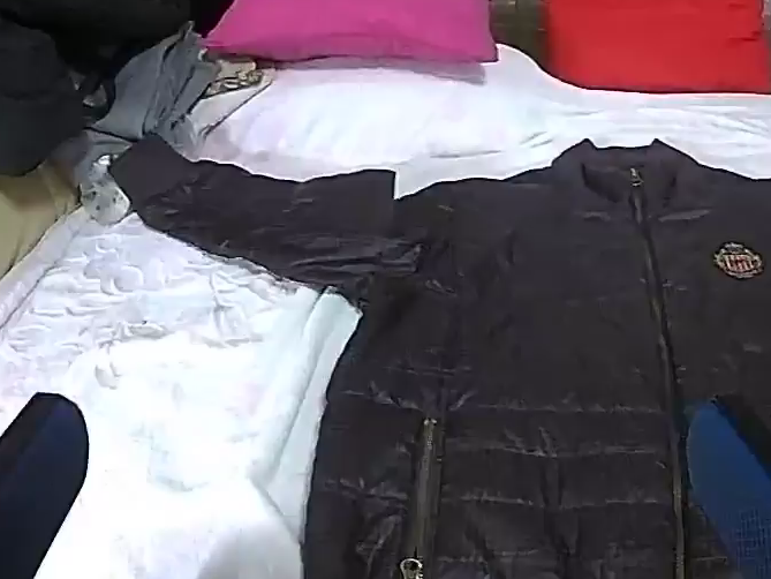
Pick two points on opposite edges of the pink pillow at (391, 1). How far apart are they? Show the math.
Real size ≈ 37.8 cm
Endpoints: (234, 0), (488, 2)
Size in pixels = √((488 − 234)² + (2 − 0)²) = 254 px
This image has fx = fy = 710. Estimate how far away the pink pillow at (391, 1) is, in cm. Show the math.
Distance from the camera = focal length × real size ÷ size in pixels = 710 × 37.8 ÷ 254 = 105.7 cm
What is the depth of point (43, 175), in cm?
86.4
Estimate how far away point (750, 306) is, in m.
0.55
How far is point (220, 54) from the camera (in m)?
1.02
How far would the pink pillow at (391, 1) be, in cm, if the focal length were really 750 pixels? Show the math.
Distance from the camera = focal length × real size ÷ size in pixels = 750 × 37.8 ÷ 254 = 111.6 cm
